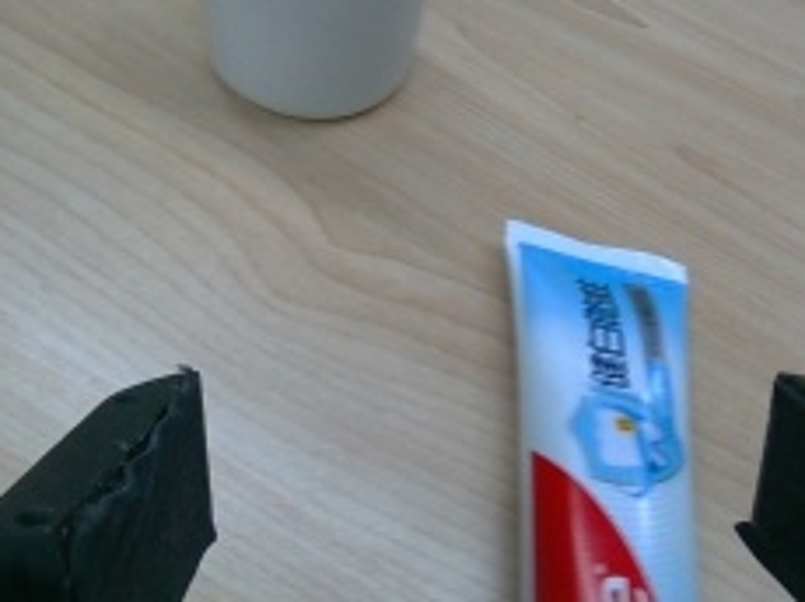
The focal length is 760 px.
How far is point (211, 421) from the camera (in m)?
0.20
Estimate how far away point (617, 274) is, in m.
0.22
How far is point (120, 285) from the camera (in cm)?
21.0
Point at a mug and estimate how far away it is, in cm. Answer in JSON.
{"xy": [316, 19], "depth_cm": 21.0}
